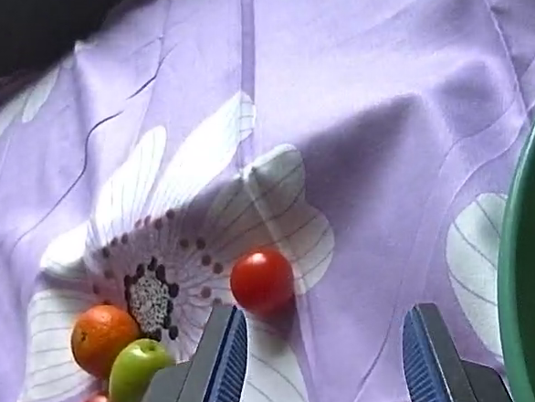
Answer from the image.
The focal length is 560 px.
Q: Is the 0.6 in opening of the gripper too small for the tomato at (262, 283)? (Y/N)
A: Y
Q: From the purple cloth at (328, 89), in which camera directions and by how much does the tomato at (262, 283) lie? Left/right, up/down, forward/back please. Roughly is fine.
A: left by 1 in, down by 4 in and back by 2 in
